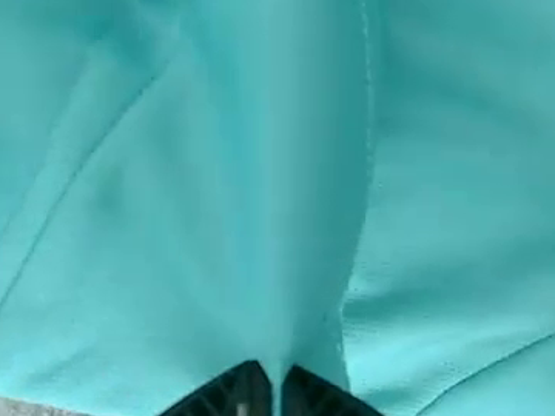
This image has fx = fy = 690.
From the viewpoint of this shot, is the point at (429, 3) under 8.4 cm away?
no
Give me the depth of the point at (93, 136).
roughly 16.1 cm
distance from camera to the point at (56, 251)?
roughly 16.8 cm
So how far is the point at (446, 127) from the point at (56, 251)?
roughly 9.5 cm
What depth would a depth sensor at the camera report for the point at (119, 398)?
roughly 17.5 cm
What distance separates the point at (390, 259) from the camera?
roughly 16.5 cm
